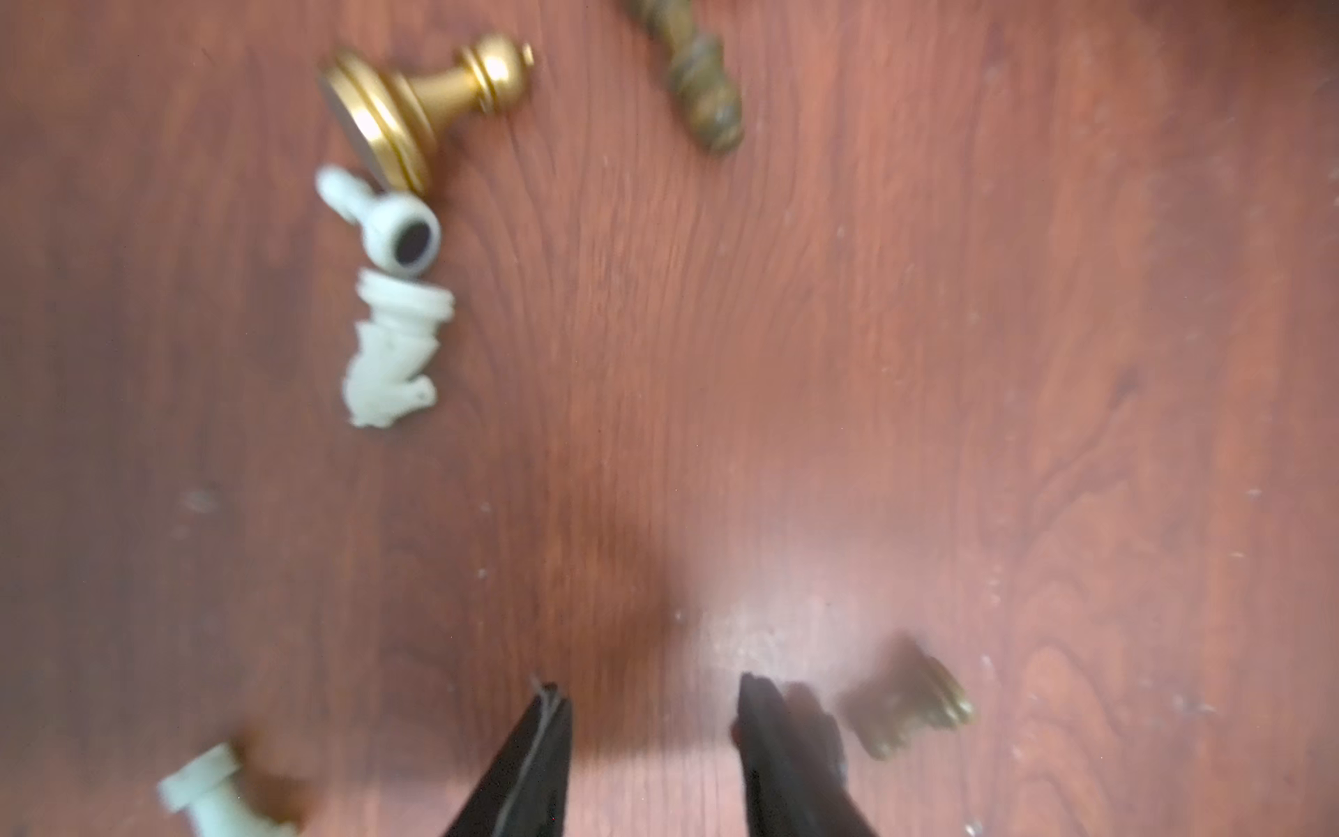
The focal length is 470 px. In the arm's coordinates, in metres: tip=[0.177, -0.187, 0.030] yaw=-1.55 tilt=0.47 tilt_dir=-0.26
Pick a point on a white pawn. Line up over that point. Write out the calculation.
White pawn: pixel (402, 231)
Spot straight below the gripper: (649, 633)
Error right in the picture ≈ -0.052 m
Error up in the picture ≈ 0.088 m
Picture right, in the arm's axes = (cos(yaw), sin(yaw)) = (cos(-1.55), sin(-1.55)) = (0.021, -1.000)
Picture up, in the arm's axes = (-sin(yaw), cos(yaw)) = (1.000, 0.021)
Move = error right * picture right + error up * picture up = -0.052 * (0.021, -1.000) + 0.088 * (1.000, 0.021) = (0.087, 0.054) m
Goal = tip + move = (0.177, -0.187) + (0.087, 0.054) = (0.264, -0.133) m
Length of the move = sqrt(0.087^2 + 0.054^2) = 0.102 m
Lined up already (within 0.02 m)? 0.102 >= 0.02, so no
